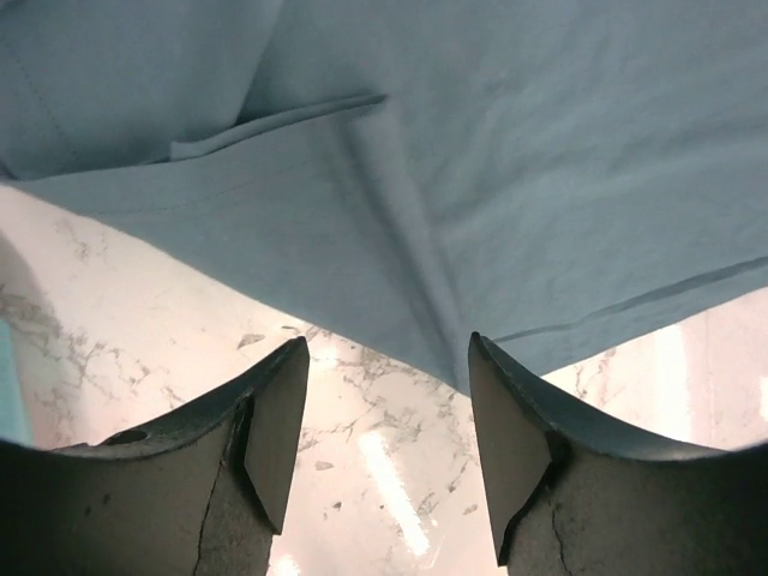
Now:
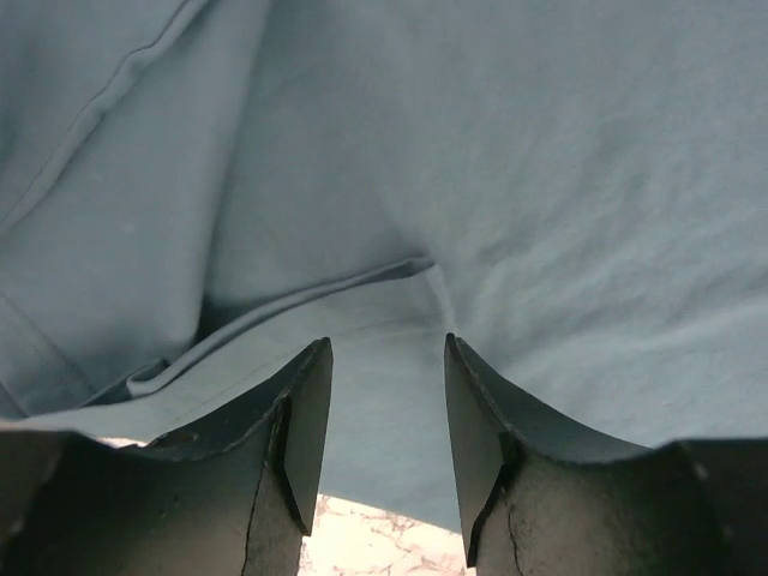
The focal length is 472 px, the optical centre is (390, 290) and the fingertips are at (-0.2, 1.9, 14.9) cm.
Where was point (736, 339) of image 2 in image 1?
[650, 194]
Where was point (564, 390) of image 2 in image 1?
[530, 230]
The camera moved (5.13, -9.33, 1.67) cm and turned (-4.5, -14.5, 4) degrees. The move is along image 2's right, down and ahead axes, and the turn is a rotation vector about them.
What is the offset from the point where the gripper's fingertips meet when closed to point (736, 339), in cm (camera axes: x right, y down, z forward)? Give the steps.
In image 1: (650, 194)
Lens distortion: small
Corrected for the turn = (650, 194) rotated by (4.5, 14.5, -4) degrees = (834, 103)
Shift in y = 103 − 339 = -236 px
Pixels from centre = 103 − 290 = -187 px
Depth = (focal length × move down − pixels from centre × move ahead) / shift = (472 × (-9.33) − (-187) × 1.67) / (-236) = (-4403.76 − (-312.29)) / (-236) = -4091.47 / (-236) = 17.3 cm
Right of the camera = (x − centre x) × depth / focal length = (736 − 390) × 17.3 / 472 = 12.7 cm
Down from the camera = (y − centre y) × depth / focal length = (339 − 290) × 17.3 / 472 = 1.8 cm
From the fingertips = (right, down, depth) − fingertips = (12.7, 1.8, 17.3) − (-0.2, 1.9, 14.9) = (12.9, -0.1, 2.4) cm
Would the fingertips close on that exact spot? no
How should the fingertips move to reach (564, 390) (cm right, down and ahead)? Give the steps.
In image 1: (530, 230)
Lens distortion: small
Corrected for the turn = (530, 230) rotated by (4.5, 14.5, -4) degrees = (670, 167)
Shift in y = 167 − 390 = -223 px
Pixels from centre = 167 − 290 = -123 px
Depth = (focal length × move down − pixels from centre × move ahead) / shift = (472 × (-9.33) − (-123) × 1.67) / (-223) = (-4403.76 − (-205.41)) / (-223) = -4198.35 / (-223) = 18.8 cm
Right of the camera = (x − centre x) × depth / focal length = (564 − 390) × 18.8 / 472 = 6.9 cm
Down from the camera = (y − centre y) × depth / focal length = (390 − 290) × 18.8 / 472 = 4.0 cm
From the fingertips = (right, down, depth) − fingertips = (6.9, 4.0, 18.8) − (-0.2, 1.9, 14.9) = (7.1, 2.1, 3.9) cm
Would the fingertips close on that exact spot? no
